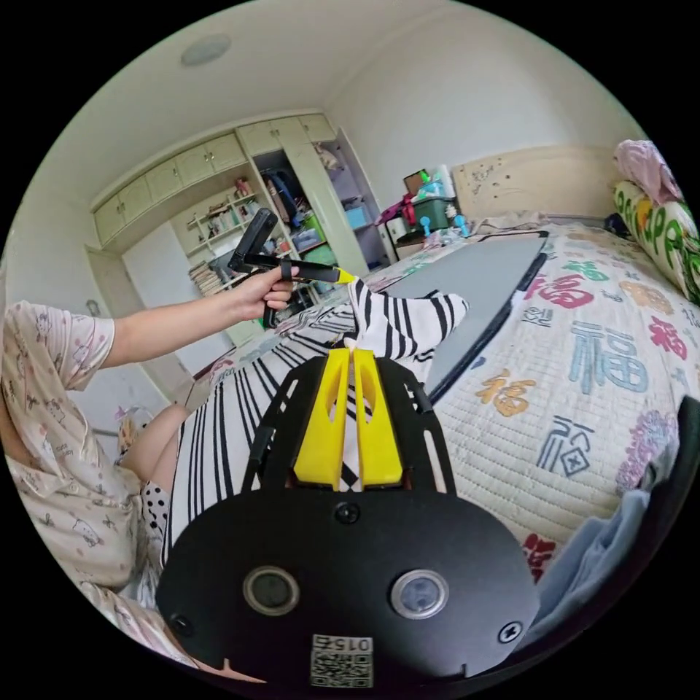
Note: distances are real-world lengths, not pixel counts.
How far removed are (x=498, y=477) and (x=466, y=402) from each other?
0.14 m

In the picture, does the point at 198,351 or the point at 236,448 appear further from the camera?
the point at 198,351

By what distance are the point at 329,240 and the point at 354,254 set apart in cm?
57.0

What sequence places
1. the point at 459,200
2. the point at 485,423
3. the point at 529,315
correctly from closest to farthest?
the point at 485,423
the point at 529,315
the point at 459,200

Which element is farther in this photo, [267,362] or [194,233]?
[194,233]

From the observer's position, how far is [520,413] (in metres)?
0.25

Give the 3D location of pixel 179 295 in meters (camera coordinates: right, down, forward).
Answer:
(-3.198, -1.111, 2.955)

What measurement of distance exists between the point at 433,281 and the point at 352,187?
3902 millimetres

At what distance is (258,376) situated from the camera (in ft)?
2.34

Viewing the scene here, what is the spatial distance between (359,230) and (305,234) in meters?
1.15

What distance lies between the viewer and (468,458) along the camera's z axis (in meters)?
0.24

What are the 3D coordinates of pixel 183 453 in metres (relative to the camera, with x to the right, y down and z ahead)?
(-0.533, 0.314, 0.478)

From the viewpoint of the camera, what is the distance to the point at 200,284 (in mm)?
2832

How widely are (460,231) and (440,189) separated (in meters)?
0.84

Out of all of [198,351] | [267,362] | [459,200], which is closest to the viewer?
[267,362]

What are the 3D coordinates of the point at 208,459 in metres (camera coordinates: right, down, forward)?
(-0.371, 0.270, 0.418)

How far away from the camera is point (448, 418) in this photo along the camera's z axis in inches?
12.14

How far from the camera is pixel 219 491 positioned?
315 millimetres

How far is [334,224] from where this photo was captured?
10.758 ft

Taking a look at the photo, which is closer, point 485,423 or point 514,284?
point 485,423

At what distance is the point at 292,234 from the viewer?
3.22 m

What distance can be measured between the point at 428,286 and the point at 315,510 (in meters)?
0.89

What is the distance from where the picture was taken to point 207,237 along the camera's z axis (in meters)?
2.91
